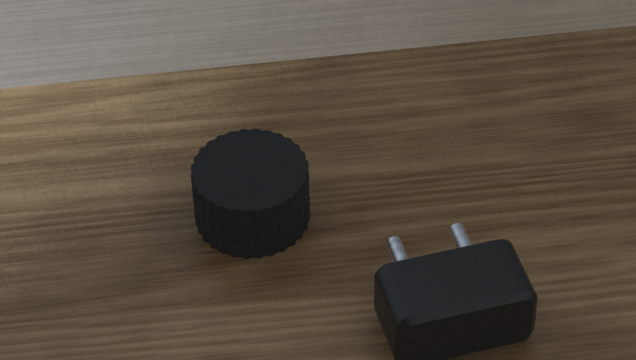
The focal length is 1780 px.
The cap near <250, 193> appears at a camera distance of fifty-one centimetres.
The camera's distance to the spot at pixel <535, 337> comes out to fifty centimetres.
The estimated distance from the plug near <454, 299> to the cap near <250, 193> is seven centimetres.
